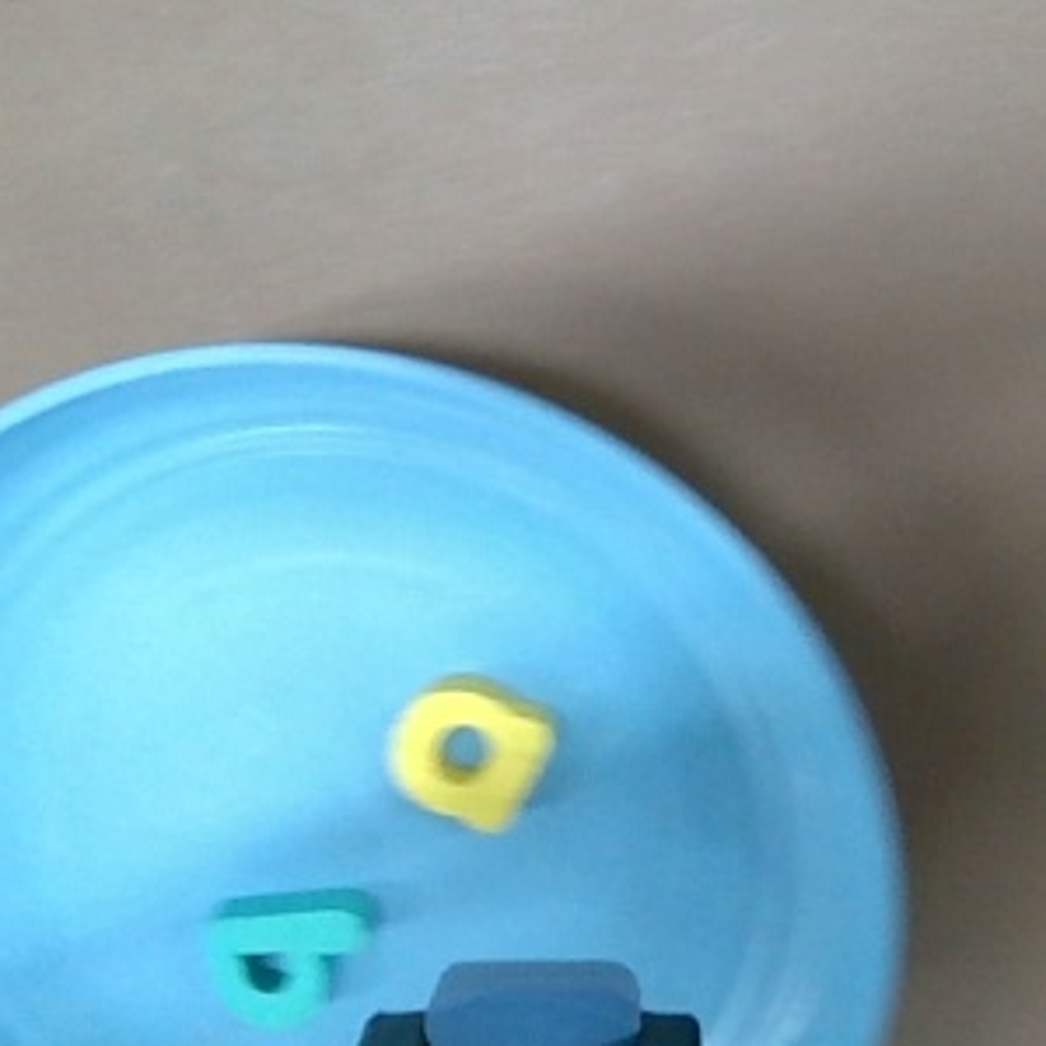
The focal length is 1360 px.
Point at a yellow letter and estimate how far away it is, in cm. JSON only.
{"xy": [470, 753], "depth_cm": 24.2}
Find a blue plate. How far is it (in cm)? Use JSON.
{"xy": [8, 669], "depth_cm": 24.2}
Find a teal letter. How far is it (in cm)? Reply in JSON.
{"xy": [288, 956], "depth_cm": 25.3}
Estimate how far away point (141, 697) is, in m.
0.24
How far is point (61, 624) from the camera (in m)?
0.24
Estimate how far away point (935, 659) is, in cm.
24.1
